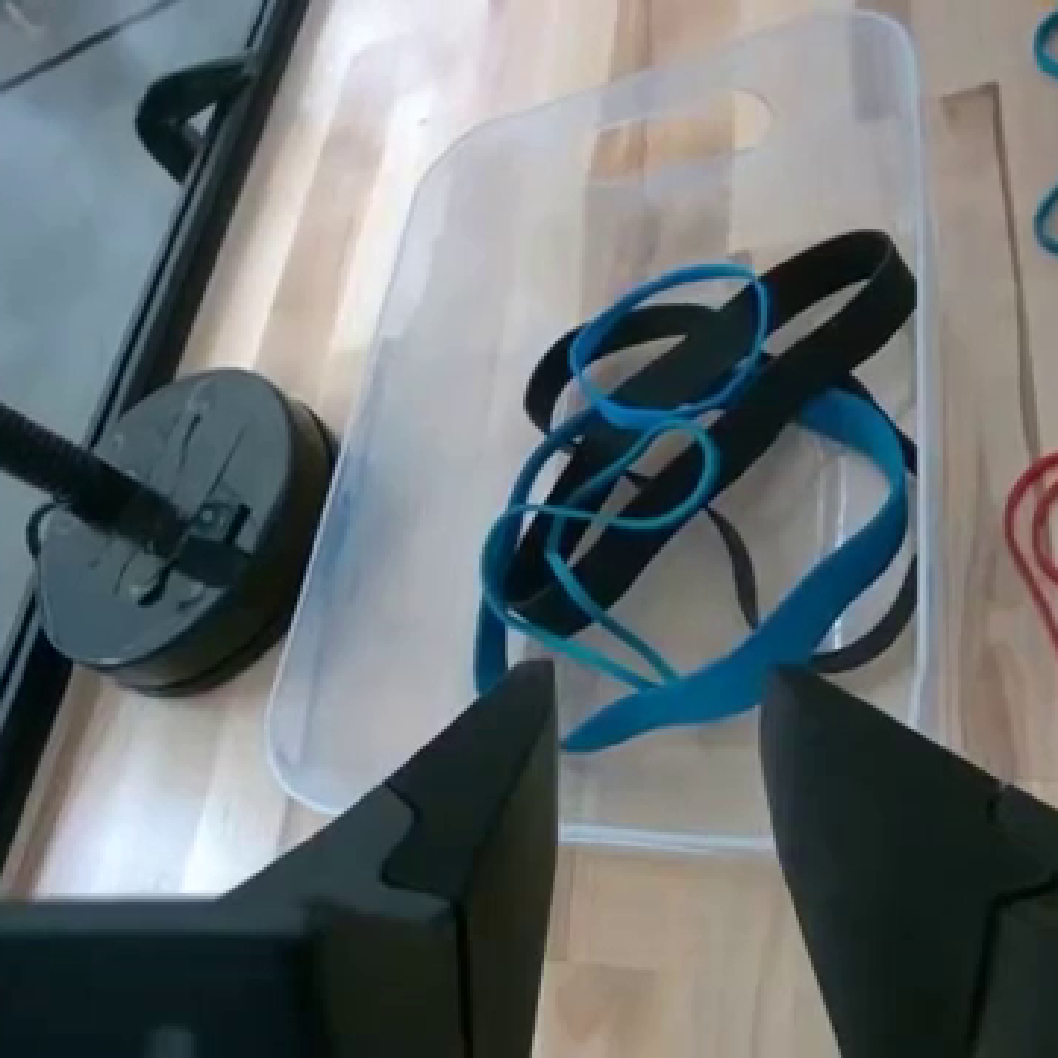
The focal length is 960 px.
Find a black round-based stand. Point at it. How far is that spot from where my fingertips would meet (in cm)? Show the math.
Where the fingertips would meet: at (663, 704), depth ≈ 11.0 cm
Black round-based stand: at (160, 618), depth ≈ 32.4 cm
Ahead = object depth - fingertip depth = 32.4 - 11.0 = 21.4 cm
Right of the fingertips ≈ -15.2 cm
Down from the fingertips ≈ 0.8 cm
Distance = √(ahead² + right² + down²) = √(21.4² + (-15.2)² + 0.8²) = 26.3 cm
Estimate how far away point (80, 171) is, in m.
2.752
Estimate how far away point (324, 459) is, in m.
0.351
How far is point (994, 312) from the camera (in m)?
0.262
